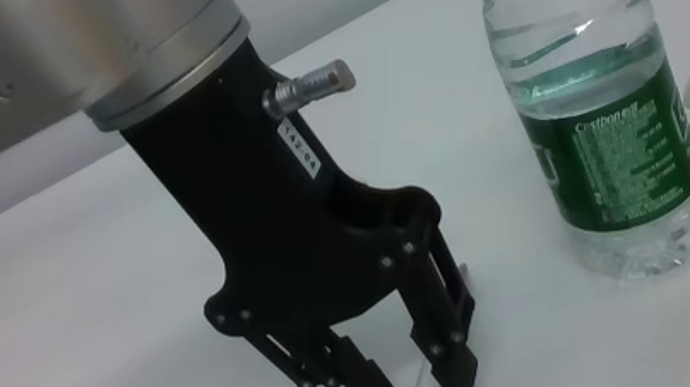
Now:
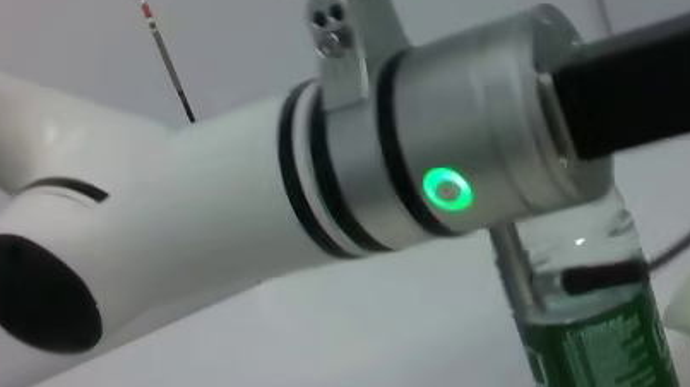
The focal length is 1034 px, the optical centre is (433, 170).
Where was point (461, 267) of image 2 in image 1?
[469, 43]
